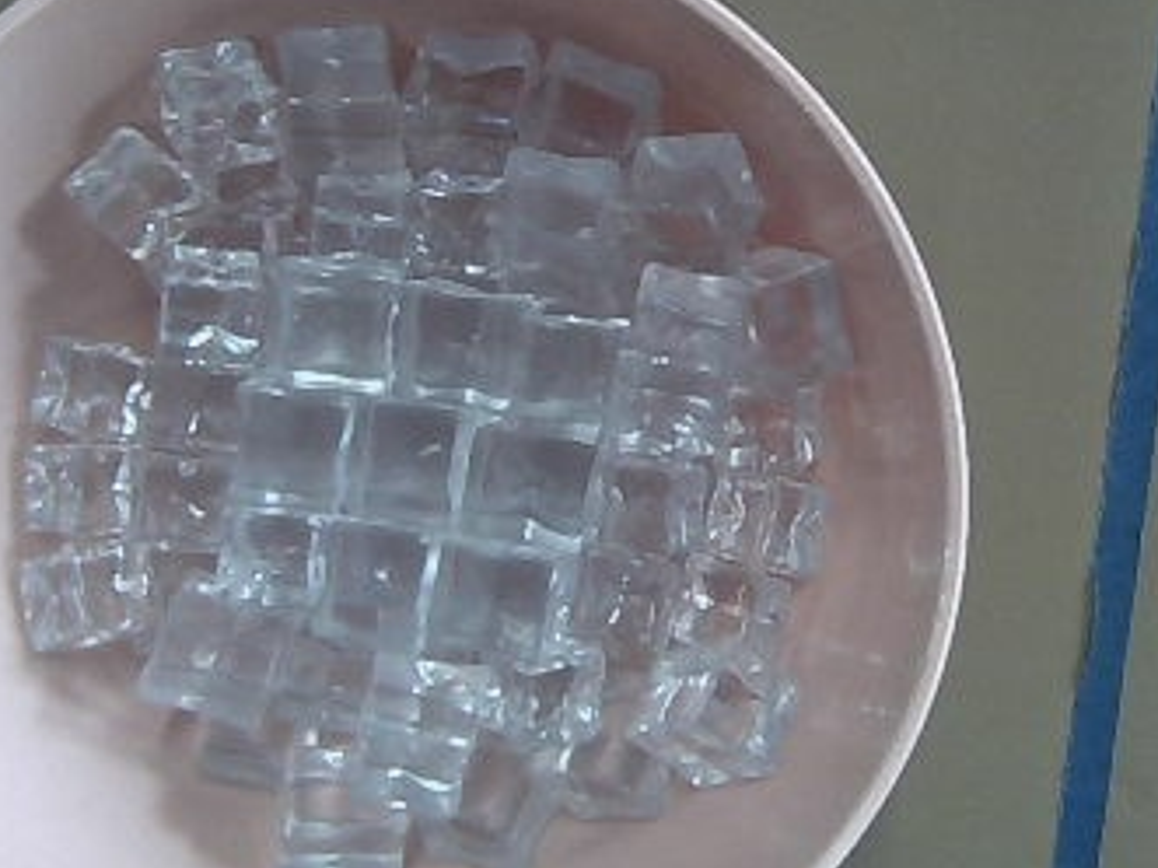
Which of the image's two halves, left or right, should you print if you want the part of the pink bowl near column 47, row 789 out of the print? right
Suppose the pink bowl near column 47, row 789 exactly fills one box and the ice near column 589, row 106 exactly fills another. Which box holds the pink bowl near column 47, row 789, the bigger box or the smaller box? the bigger box
Splitting the image down the middle and listing items per half, on which half's list, right or left, does the pink bowl near column 47, row 789 appear? left
